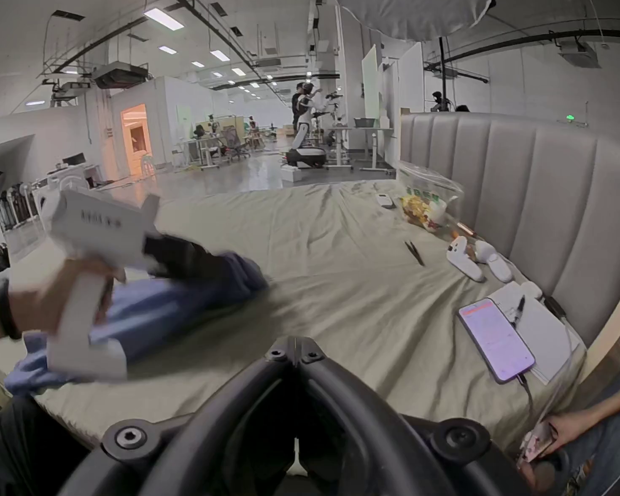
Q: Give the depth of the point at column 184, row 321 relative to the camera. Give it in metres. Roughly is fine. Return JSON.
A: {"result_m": 0.36}
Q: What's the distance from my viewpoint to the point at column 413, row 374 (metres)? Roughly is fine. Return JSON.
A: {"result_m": 0.28}
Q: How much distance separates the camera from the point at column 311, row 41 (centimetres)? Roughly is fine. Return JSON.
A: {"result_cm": 550}
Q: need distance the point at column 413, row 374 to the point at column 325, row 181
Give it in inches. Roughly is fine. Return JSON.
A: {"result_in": 122}
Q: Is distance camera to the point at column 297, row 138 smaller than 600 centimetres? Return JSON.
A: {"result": true}
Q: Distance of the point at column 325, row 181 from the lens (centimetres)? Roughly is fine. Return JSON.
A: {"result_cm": 319}
